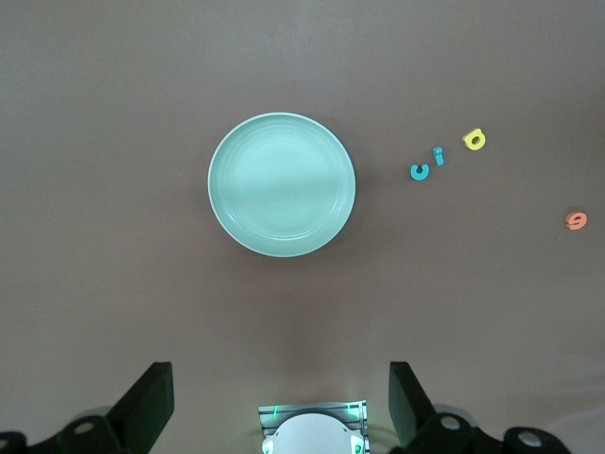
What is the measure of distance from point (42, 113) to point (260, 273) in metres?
0.368

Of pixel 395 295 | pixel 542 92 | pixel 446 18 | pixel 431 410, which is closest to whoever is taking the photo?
pixel 431 410

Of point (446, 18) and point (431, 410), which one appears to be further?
point (446, 18)

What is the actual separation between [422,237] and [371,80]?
233mm

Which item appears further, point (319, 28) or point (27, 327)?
point (27, 327)

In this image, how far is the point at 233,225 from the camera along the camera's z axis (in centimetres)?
51.8

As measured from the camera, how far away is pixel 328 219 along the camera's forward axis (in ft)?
1.698

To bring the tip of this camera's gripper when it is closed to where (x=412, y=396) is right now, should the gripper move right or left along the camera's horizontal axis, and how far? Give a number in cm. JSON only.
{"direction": "right", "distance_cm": 4.6}

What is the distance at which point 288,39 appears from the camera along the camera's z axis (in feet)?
1.480

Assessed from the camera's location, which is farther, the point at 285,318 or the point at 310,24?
the point at 285,318

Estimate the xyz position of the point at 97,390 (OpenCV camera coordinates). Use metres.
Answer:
(-0.370, 0.284, 0.648)

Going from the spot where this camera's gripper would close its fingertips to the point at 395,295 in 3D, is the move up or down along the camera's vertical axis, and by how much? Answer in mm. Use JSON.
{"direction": "down", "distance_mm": 39}

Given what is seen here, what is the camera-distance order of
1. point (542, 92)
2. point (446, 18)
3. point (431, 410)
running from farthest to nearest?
point (542, 92) > point (446, 18) > point (431, 410)

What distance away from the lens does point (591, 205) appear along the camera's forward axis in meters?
0.521

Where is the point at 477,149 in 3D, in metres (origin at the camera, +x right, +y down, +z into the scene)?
(0.234, -0.110, 0.496)

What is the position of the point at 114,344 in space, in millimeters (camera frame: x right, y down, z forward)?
(-321, 191, 613)

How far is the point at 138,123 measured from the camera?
488 millimetres

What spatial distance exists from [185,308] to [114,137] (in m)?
0.276

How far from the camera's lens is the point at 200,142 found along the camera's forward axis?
0.496 meters

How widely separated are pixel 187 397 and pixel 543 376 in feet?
2.044

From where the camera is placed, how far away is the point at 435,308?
58.2cm

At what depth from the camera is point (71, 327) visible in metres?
0.601

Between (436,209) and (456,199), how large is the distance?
0.101 feet

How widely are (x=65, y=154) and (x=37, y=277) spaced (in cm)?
21.0

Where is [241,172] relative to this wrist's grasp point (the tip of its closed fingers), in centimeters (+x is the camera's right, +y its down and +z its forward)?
(-7.7, -14.3, 33.9)

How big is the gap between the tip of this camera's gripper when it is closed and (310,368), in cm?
49.3

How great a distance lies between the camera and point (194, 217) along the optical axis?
0.533 metres
